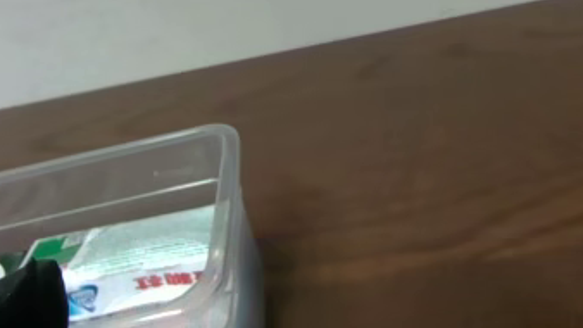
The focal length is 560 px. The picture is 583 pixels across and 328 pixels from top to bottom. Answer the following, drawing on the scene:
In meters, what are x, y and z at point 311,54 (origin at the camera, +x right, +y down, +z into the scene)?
(0.022, -0.117, 0.592)

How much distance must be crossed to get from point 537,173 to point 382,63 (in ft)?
0.714

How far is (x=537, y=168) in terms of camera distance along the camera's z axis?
362 mm

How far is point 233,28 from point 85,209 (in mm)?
321

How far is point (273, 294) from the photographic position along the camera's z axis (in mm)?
338

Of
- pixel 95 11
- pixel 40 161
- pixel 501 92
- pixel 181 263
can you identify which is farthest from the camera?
pixel 95 11

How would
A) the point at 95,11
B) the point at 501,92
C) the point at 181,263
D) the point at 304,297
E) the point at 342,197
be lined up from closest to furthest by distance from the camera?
the point at 181,263 < the point at 304,297 < the point at 342,197 < the point at 501,92 < the point at 95,11

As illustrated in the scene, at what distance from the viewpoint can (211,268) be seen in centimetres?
26.0

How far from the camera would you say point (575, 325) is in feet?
0.879

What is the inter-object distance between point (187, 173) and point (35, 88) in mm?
420

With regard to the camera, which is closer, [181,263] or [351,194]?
[181,263]

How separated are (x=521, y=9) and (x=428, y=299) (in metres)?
0.381

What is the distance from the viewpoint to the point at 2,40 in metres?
0.628

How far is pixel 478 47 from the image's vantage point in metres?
0.512

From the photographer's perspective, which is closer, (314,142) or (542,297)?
(542,297)

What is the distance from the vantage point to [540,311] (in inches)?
10.99

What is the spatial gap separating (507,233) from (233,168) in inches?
6.47

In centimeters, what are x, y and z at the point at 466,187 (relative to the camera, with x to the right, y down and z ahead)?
(11.6, 1.5, 36.5)

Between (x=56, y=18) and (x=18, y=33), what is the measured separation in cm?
4.9

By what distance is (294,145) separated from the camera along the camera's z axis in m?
0.457

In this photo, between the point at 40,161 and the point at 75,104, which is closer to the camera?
the point at 40,161

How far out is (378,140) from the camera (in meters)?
0.434

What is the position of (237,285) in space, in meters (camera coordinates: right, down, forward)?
(-0.024, 0.055, 0.268)
